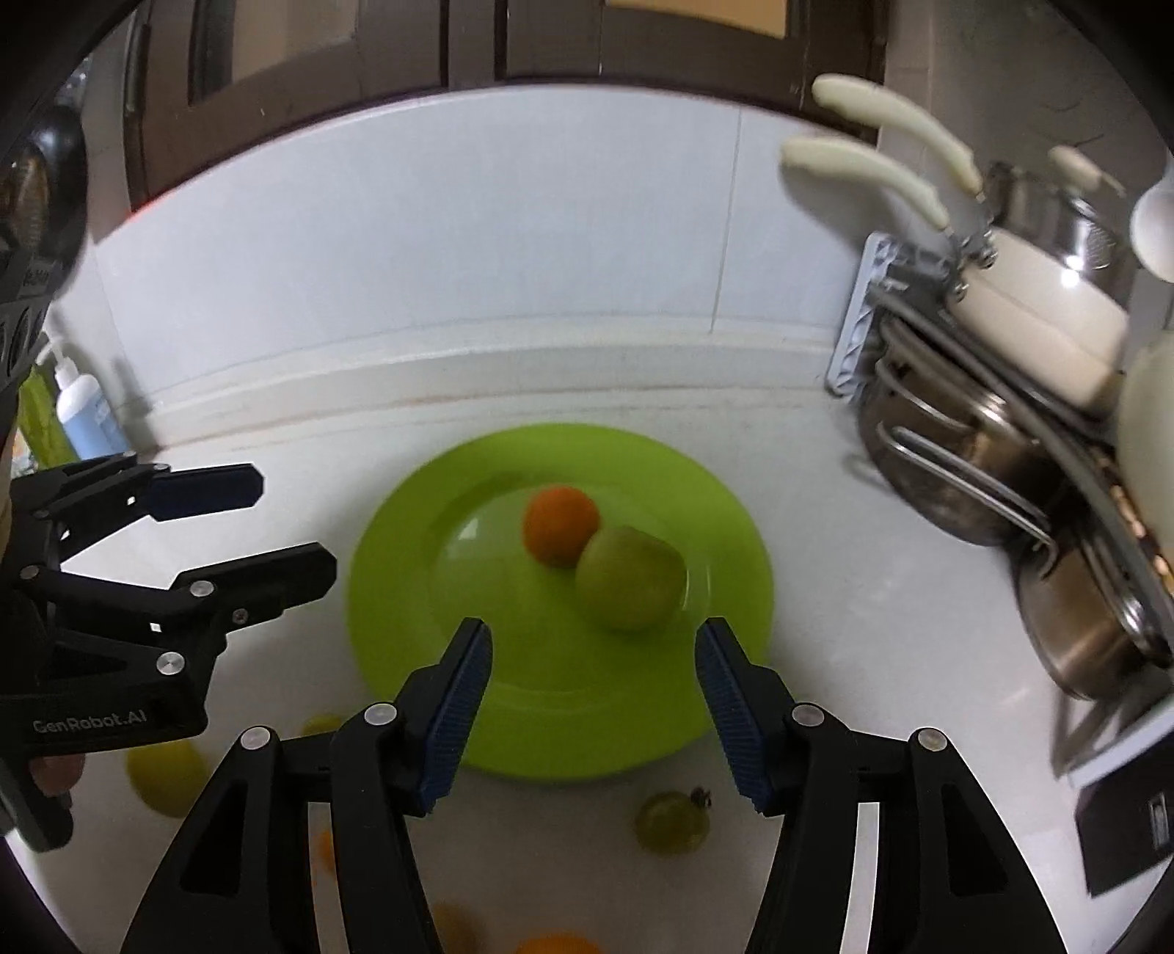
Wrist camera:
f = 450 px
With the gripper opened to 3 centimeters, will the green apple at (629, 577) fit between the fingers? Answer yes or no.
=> no
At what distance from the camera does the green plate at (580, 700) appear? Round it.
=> 19 centimeters from the camera.
